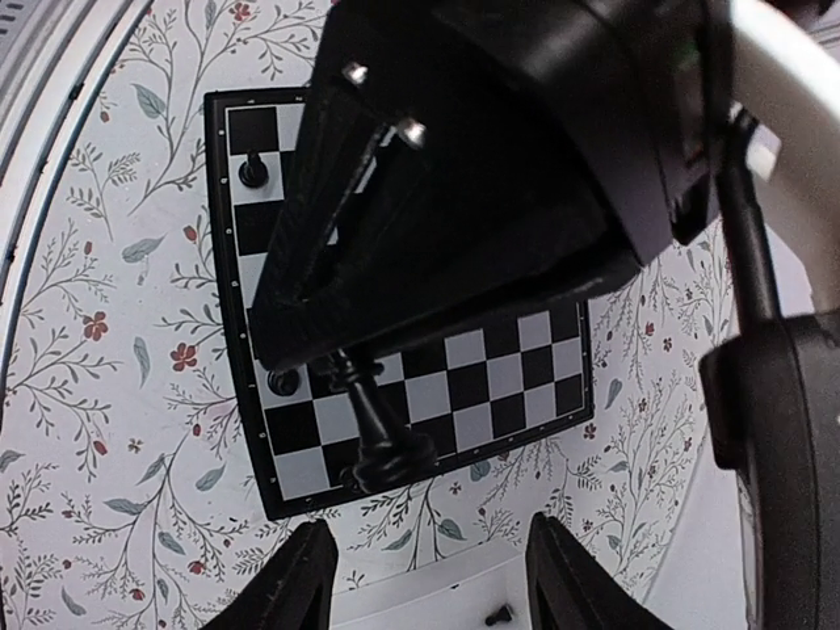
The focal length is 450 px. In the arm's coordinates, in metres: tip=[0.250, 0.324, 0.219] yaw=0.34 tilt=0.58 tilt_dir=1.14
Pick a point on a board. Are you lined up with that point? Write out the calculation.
Board: pixel (496, 387)
Where the gripper would land: (293, 385)
Gap right in the image: about 0.146 m
Gap up in the image: about -0.012 m
Image right, in the arm's axes = (cos(yaw), sin(yaw)) = (cos(0.34), sin(0.34)) = (0.943, 0.333)
Image up, in the arm's axes = (-sin(yaw), cos(yaw)) = (-0.333, 0.943)
Move = gap right * image right + gap up * image up = 0.146 * (0.943, 0.333) + (-0.012) * (-0.333, 0.943) = (0.142, 0.037) m
Goal = tip + move = (0.250, 0.324) + (0.142, 0.037) = (0.392, 0.361) m
Distance to move = sqrt(0.142^2 + 0.037^2) = 0.147 m
Lined up (within 0.02 m)? 0.147 >= 0.02, so no
